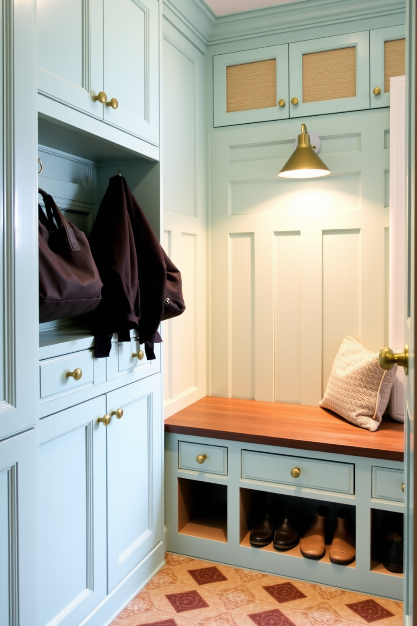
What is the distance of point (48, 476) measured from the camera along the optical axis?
4.79 feet

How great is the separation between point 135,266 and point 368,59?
157cm

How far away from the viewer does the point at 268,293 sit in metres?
2.71

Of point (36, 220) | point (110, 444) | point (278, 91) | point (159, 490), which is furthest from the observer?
point (278, 91)

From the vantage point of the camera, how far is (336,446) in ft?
6.72

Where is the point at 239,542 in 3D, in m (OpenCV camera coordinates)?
(0.13, 0.96, 2.20)

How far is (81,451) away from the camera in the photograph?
1.62m

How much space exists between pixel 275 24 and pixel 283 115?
435 mm

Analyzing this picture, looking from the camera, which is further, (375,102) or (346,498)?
(375,102)

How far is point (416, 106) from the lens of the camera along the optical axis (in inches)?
27.1

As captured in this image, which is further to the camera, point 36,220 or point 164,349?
point 164,349

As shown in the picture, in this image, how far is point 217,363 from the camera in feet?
9.27

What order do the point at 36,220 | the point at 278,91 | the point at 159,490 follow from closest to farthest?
the point at 36,220 < the point at 159,490 < the point at 278,91

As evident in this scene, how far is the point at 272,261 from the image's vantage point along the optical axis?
8.80ft

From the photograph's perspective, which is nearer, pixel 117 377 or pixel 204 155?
pixel 117 377

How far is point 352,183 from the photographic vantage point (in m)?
2.53

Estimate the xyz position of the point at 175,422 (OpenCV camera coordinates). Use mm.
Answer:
(-145, 481, 2318)

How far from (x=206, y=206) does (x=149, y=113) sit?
88 cm

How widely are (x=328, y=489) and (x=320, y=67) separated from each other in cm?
194

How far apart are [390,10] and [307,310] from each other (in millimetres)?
1430

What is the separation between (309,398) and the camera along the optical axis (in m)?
2.65

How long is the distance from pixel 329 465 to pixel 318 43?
196 cm

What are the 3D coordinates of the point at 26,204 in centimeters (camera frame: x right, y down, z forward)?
(-43, -25, 123)
